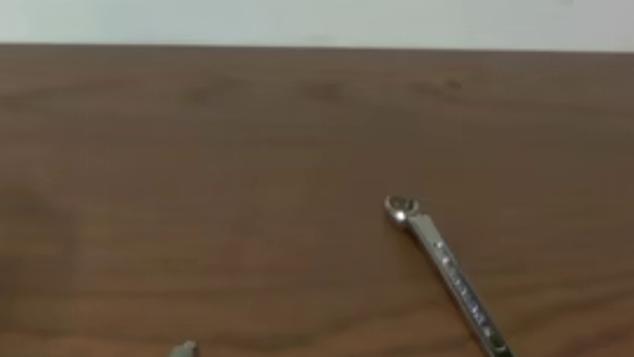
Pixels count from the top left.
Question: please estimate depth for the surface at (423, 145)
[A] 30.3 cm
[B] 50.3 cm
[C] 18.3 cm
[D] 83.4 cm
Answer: B

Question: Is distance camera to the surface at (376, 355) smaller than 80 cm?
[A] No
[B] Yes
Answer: B

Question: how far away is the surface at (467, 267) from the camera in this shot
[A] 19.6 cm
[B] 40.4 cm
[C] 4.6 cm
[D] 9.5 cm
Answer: B

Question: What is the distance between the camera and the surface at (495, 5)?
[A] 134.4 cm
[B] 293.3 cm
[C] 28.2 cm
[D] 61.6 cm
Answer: D

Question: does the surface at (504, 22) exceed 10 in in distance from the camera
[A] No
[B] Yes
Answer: B

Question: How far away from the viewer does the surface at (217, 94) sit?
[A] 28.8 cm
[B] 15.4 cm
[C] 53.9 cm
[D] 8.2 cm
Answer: C

